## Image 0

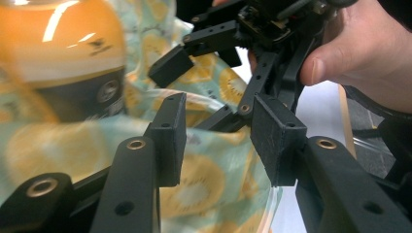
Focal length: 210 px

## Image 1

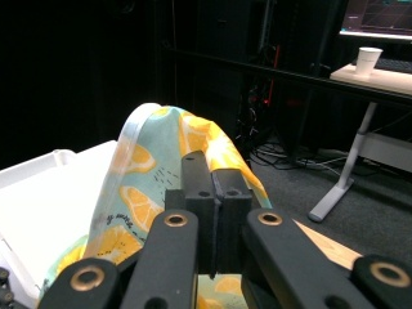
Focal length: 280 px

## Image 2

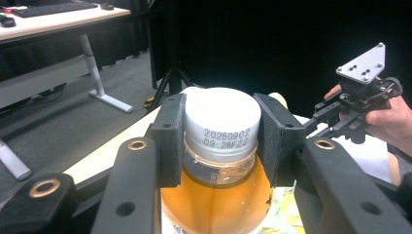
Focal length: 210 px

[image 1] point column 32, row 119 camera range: 43.7 inches
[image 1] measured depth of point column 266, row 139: 87.5 inches
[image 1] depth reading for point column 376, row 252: 53.8 inches
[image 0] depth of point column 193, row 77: 7.7 inches
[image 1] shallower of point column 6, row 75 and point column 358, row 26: point column 6, row 75
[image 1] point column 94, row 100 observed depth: 52.6 inches
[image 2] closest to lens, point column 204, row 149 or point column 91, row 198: point column 91, row 198
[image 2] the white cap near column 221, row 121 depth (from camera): 3.5 inches
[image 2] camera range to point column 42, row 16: 43.8 inches
